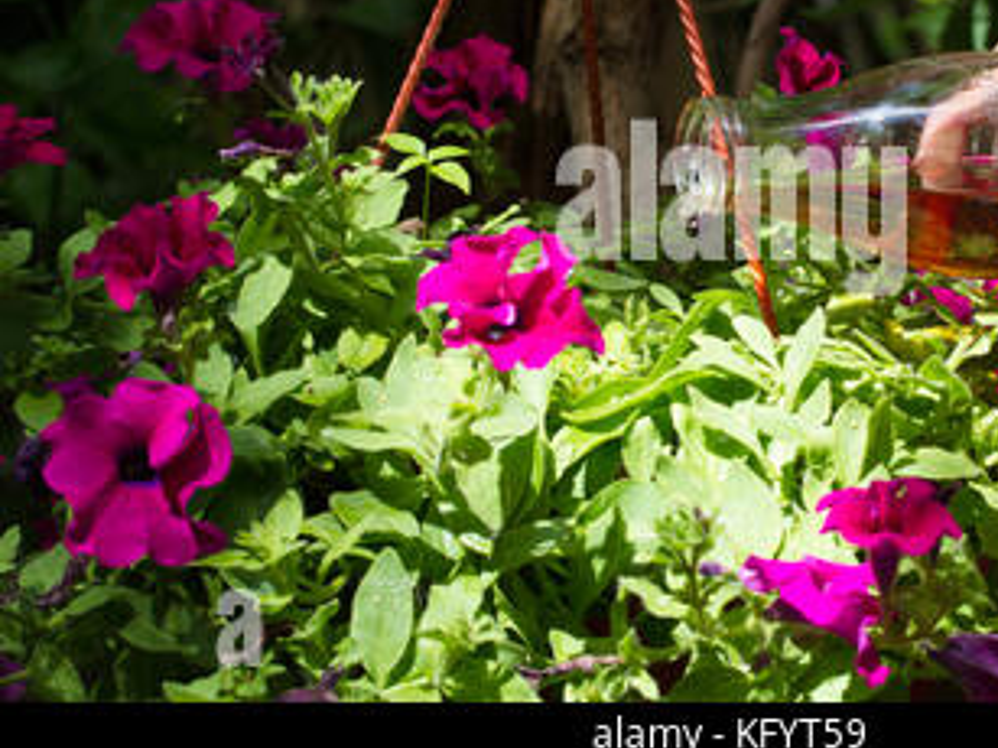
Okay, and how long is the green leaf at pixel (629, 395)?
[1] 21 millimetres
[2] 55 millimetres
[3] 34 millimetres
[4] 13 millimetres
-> [2] 55 millimetres
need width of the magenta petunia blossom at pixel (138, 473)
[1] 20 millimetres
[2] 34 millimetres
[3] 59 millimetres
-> [3] 59 millimetres
